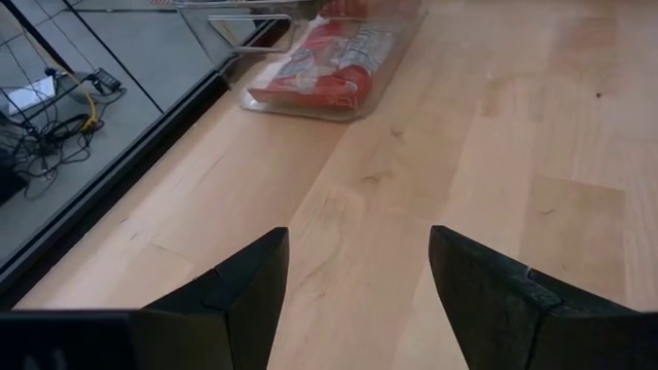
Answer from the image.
camera-to-point at (x=503, y=232) distance (cm) = 19
distance camera to the point at (x=507, y=233) (cm) = 19
viewer distance to the point at (x=114, y=65) (cm) = 254
estimated 3D distance, the point at (x=114, y=65) to the point at (x=81, y=99) (cm) = 47
